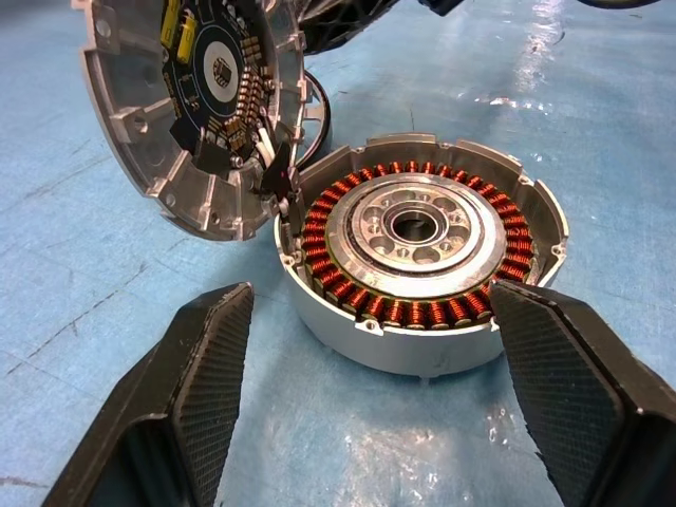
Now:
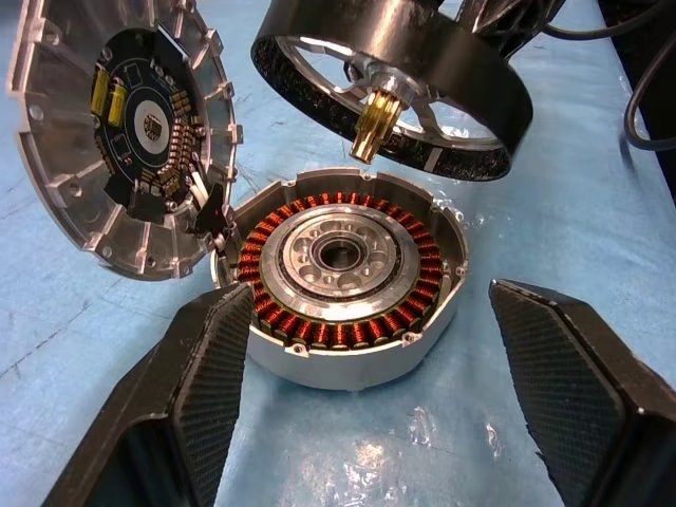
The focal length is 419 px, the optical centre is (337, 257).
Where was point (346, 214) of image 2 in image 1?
[421, 184]
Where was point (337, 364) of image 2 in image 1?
[411, 346]
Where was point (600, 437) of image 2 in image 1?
on the gripper
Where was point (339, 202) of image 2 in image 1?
[412, 171]
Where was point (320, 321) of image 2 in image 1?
[393, 297]
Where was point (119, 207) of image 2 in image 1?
[185, 153]
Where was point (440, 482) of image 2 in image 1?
[524, 490]
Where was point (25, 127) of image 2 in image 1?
[91, 44]
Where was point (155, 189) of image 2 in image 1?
[221, 141]
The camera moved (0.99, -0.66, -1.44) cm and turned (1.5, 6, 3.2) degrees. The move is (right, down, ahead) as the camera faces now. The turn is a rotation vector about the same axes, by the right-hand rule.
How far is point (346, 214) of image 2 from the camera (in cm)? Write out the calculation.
Same point in image 1: (421, 184)
Lens distortion: small
With the camera's turn undone = (421, 184) rotated by (-1.5, -6, -3.2) degrees = (372, 193)
Parallax in x = 372 - 346 = 26 px
Pixels from centre = 372 - 337 = 35 px
Depth = (focal length * move right - pixels from centre * move ahead) / parallax = (419 * 0.99 - 35 * (-1.44)) / 26 = (414.81 - (-50.4)) / 26 = 465.21 / 26 = 17.9 cm
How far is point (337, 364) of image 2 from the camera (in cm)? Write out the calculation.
Same point in image 1: (411, 346)
Lens distortion: small
With the camera's turn undone = (411, 346) rotated by (-1.5, -6, -3.2) degrees = (372, 353)
Parallax in x = 372 - 337 = 35 px
Pixels from centre = 372 - 337 = 35 px
Depth = (focal length * move right - pixels from centre * move ahead) / parallax = (419 * 0.99 - 35 * (-1.44)) / 35 = (414.81 - (-50.4)) / 35 = 465.21 / 35 = 13.3 cm
